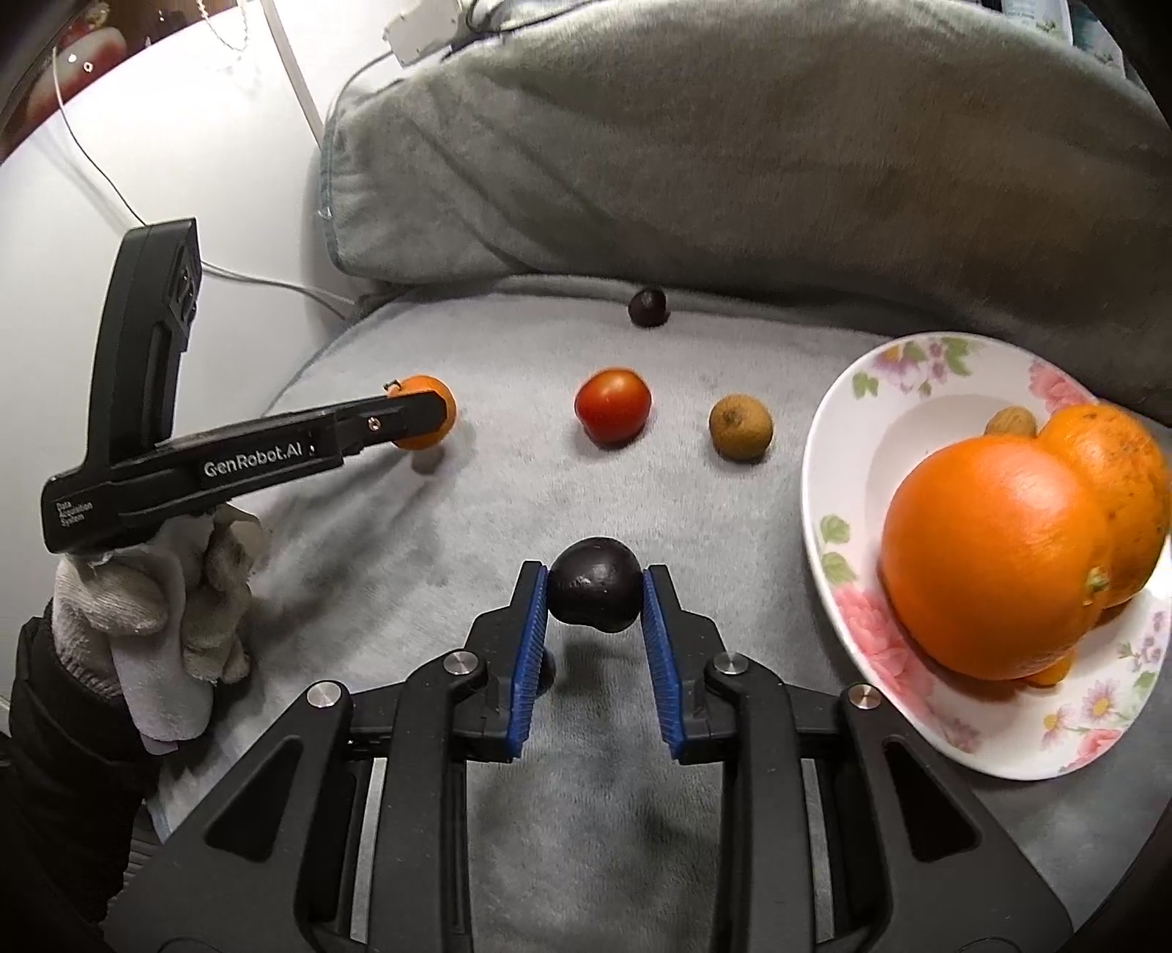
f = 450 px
> What is the depth value of the tomato @ [612, 405]? Roughly is fine.
about 7 inches
> At what distance from the camera does the tiny orange fruit @ [421, 382] appear? Roughly is fine.
about 8 inches
